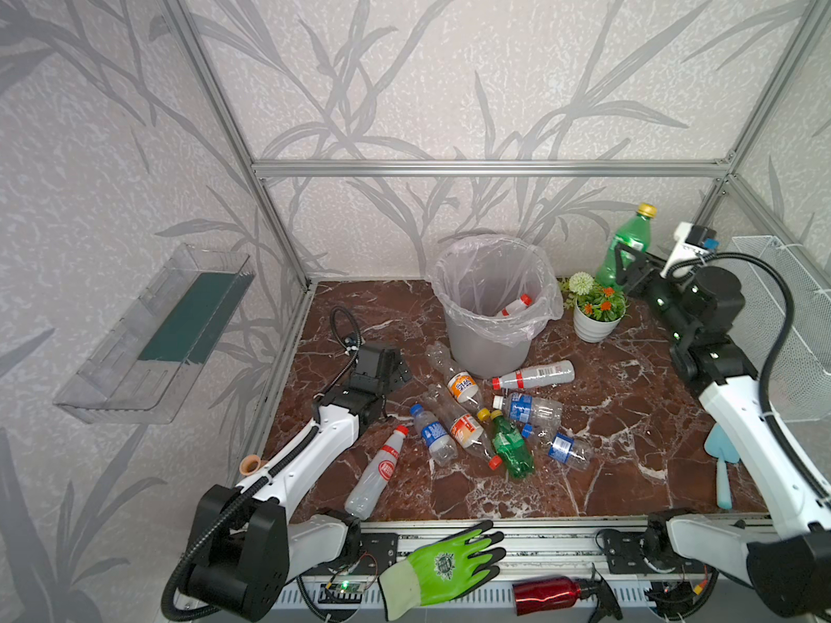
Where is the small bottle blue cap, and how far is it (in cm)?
(436, 437), 85.2 cm
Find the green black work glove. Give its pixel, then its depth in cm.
(465, 560), 73.1 cm
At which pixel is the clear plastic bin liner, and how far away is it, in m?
(500, 289), 1.023 m
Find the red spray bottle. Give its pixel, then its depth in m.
(574, 588), 0.684 m
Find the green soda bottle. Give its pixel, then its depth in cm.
(509, 441), 86.1 cm
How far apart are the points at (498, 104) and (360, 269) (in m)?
0.656
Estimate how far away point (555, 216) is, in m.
1.103
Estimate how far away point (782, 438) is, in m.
0.446
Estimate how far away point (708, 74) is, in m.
0.820
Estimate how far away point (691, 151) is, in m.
0.953
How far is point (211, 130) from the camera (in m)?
0.842
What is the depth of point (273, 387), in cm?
103.1
